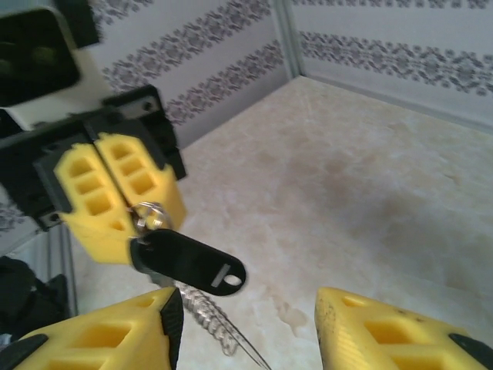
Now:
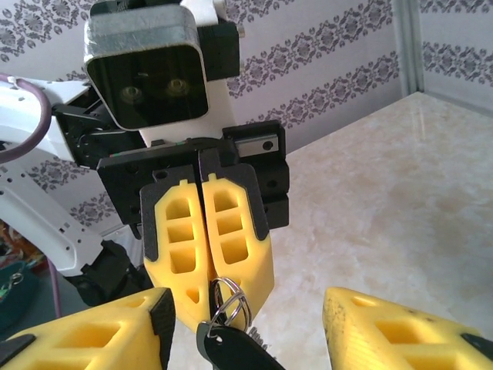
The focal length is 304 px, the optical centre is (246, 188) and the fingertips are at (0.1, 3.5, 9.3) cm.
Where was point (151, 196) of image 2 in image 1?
[47, 163]
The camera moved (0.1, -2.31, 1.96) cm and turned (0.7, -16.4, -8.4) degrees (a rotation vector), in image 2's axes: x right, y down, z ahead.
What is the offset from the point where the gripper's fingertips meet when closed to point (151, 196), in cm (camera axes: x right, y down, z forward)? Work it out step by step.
In image 1: (47, 163)
Lens distortion: small
Without the rotation = (47, 163) rotated by (-0.7, 16.4, 8.4) degrees = (159, 150)
Disparity in y = 150 − 196 = -46 px
Pixels from centre = 150 − 188 = -38 px
Depth = (focal length × move down − pixels from centre × move ahead) ÷ disparity = (304 × (-2.31) − (-38) × 1.96) ÷ (-46) = (-702.24 − (-74.48)) ÷ (-46) = -627.76 ÷ (-46) = 13.6 cm
Right of the camera = (x − centre x) × depth ÷ focal length = (151 − 246) × 13.6 ÷ 304 = -4.2 cm
Down from the camera = (y − centre y) × depth ÷ focal length = (196 − 188) × 13.6 ÷ 304 = 0.4 cm
From the fingertips = (right, down, depth) − fingertips = (-4.2, 0.4, 13.6) − (0.1, 3.5, 9.3) = (-4.3, -3.1, 4.3) cm
Is that point where the fingertips would close? no
